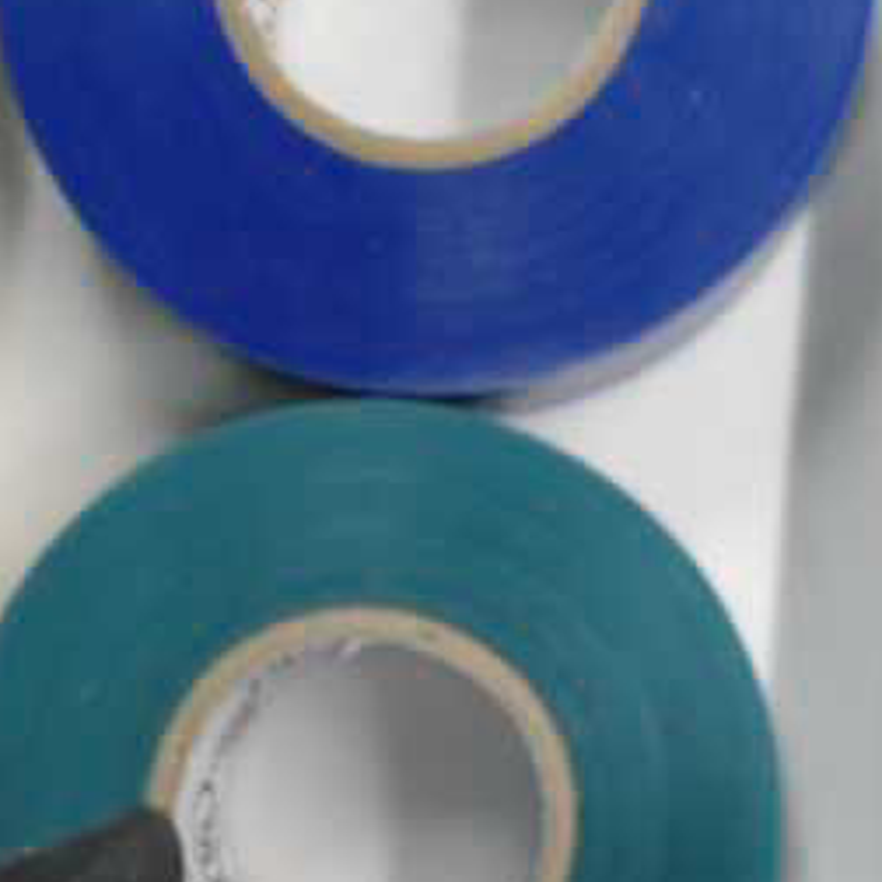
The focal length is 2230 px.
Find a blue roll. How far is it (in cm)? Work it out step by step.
Position in the image: (383, 267)
Opposite edges: (54, 173), (817, 173)
Apparent size = 817 - 54 = 763 px
Real size ≈ 6.5 cm
Depth = focal length * real size / apparent size = 2230 * 6.5 / 763 = 19.0 cm
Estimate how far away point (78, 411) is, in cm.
21.0
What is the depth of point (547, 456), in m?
0.188
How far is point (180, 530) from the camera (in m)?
0.190
